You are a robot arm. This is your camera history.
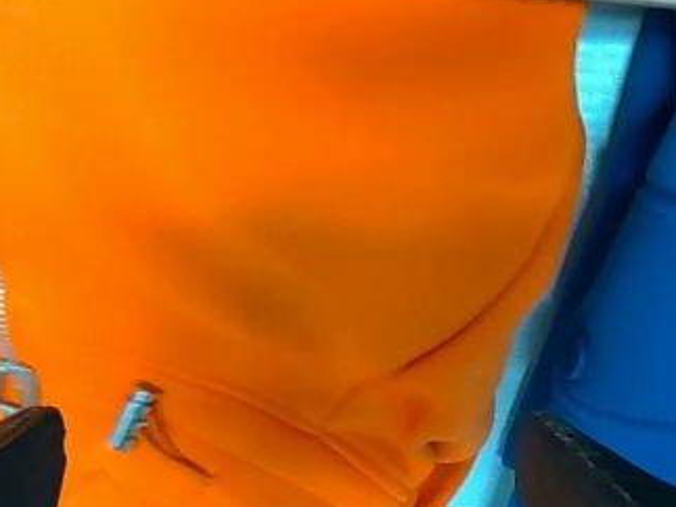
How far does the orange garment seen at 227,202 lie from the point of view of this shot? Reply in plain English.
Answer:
The z-distance from the camera to the orange garment seen at 227,202 is 22.2 centimeters.
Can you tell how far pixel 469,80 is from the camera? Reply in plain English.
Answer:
From where the picture was taken, pixel 469,80 is about 19.3 centimeters away.
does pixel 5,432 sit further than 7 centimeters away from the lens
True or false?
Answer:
True.
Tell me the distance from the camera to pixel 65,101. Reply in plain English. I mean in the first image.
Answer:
The distance between the camera and pixel 65,101 comes out to 21.8 centimeters.
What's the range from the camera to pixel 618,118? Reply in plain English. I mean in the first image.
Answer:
From the lens, pixel 618,118 is about 23.8 centimeters away.
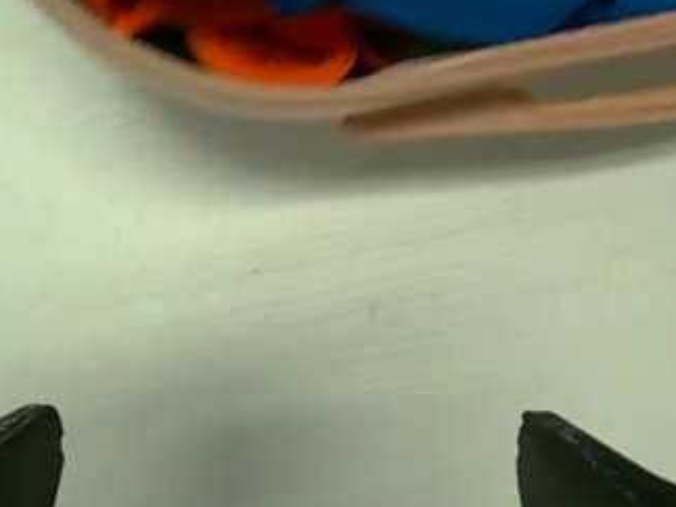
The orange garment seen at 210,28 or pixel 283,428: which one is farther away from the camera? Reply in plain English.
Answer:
Given the orange garment seen at 210,28 and pixel 283,428, the farther one from the lens is pixel 283,428.
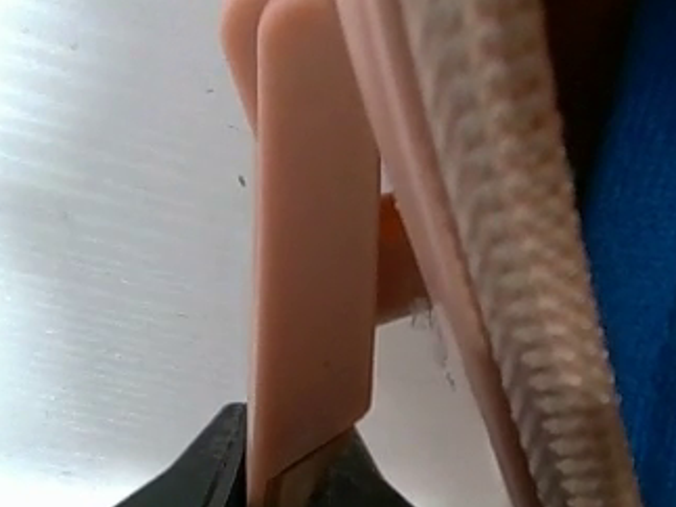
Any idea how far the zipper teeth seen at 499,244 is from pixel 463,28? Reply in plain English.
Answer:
The distance of the zipper teeth seen at 499,244 from pixel 463,28 is about 2.1 centimeters.
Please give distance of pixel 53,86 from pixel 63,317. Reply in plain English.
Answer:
A string stretched from pixel 53,86 to pixel 63,317 would measure 4.9 centimeters.
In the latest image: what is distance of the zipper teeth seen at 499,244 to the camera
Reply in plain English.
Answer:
Relative to the camera, the zipper teeth seen at 499,244 sits at a depth of 8.1 centimeters.
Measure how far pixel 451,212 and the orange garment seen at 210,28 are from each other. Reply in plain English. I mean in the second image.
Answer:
Taking depth into account, pixel 451,212 and the orange garment seen at 210,28 are 13.5 centimeters apart.
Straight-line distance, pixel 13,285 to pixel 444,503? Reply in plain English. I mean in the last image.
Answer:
The distance of pixel 13,285 from pixel 444,503 is about 12.0 centimeters.
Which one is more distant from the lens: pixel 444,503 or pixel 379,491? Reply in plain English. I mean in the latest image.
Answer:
Of pixel 444,503 and pixel 379,491, the more distant from the viewpoint is pixel 444,503.
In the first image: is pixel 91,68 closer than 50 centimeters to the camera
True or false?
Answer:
True.
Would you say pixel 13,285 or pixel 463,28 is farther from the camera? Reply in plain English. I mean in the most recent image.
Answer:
Between pixel 463,28 and pixel 13,285, the one that lies farther from the camera is pixel 13,285.
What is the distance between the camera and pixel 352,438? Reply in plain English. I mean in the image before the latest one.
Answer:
The camera sees pixel 352,438 at a depth of 33.0 centimeters.
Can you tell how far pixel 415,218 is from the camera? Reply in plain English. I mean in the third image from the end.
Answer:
The distance between the lens and pixel 415,218 is 20.9 centimeters.
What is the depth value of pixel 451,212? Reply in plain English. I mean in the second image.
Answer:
The estimated depth of pixel 451,212 from the camera is 32.4 centimeters.
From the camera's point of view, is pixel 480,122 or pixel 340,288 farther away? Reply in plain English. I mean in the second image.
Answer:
For pixel 340,288 versus pixel 480,122, the deeper object is pixel 340,288.
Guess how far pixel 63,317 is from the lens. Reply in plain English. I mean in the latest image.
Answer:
From the lens, pixel 63,317 is about 17.2 centimeters away.
